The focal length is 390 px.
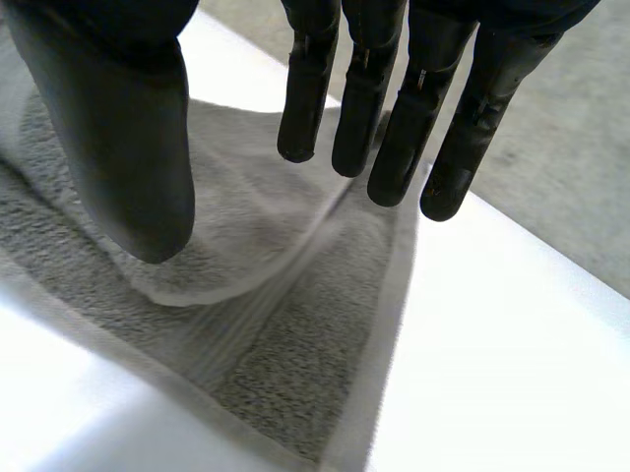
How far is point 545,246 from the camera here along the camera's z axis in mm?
560

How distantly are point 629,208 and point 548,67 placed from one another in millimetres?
225

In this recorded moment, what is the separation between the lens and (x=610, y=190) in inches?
20.95

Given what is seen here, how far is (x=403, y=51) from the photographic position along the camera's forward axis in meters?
0.632

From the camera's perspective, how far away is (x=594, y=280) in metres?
0.528

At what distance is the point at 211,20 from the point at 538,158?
0.672 meters

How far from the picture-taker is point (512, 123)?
1.890 feet

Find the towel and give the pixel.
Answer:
(284, 324)

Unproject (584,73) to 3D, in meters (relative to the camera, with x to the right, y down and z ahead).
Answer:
(0.367, -0.215, 0.517)

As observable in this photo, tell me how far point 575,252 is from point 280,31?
2.105 ft

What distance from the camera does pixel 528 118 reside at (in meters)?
0.564

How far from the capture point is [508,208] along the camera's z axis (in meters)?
0.607

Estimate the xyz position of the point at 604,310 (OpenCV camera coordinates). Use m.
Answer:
(0.358, 0.095, 0.468)

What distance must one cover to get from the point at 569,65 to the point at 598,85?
0.046m

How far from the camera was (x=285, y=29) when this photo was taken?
74.0cm
